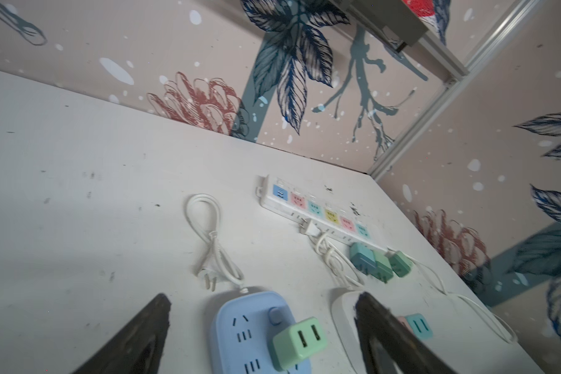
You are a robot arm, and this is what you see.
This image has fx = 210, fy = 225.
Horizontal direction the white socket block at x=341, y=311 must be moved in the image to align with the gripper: left.
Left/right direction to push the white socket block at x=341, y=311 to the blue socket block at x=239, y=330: left.
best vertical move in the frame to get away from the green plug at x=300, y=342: up
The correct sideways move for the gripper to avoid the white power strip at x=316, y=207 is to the left.
